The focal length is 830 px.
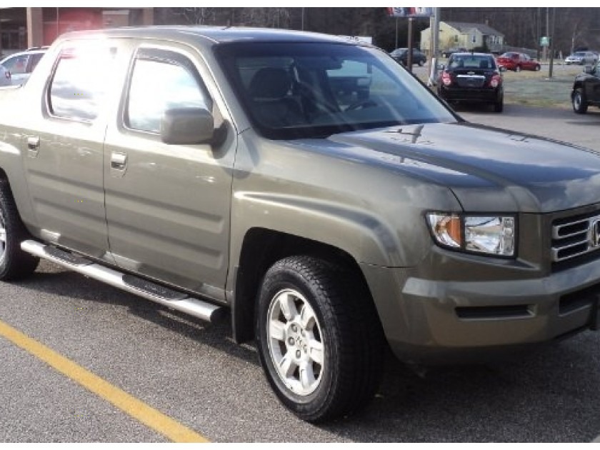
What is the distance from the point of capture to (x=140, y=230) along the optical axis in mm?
4790

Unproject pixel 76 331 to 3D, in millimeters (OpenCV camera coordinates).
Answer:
(-1406, 666, 5206)

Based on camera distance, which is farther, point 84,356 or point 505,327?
point 84,356

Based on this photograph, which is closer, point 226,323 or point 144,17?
point 226,323

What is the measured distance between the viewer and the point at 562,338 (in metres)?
3.65

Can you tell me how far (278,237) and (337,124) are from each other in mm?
771

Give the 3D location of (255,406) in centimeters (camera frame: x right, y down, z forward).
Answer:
(-22, 90, 411)

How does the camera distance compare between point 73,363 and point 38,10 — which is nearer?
point 73,363

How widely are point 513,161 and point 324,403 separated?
1434 millimetres

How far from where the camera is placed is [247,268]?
13.9 ft

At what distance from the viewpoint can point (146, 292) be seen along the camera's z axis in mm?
4724

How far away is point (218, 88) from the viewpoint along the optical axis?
14.6ft

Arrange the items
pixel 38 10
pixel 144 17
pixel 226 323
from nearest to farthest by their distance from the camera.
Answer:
1. pixel 226 323
2. pixel 144 17
3. pixel 38 10

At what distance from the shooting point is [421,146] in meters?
4.12

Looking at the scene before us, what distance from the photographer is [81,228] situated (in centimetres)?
533

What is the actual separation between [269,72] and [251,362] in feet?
5.36

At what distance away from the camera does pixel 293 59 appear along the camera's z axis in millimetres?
4805

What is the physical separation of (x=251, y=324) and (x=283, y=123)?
1.07m

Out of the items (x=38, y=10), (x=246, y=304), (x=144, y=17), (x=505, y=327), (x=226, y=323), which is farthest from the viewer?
(x=38, y=10)

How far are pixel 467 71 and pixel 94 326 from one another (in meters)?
19.5

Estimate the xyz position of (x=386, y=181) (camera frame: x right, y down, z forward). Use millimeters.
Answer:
(376, -187, 3601)

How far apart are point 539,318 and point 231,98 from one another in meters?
1.94

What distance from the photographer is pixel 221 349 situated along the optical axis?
16.0ft
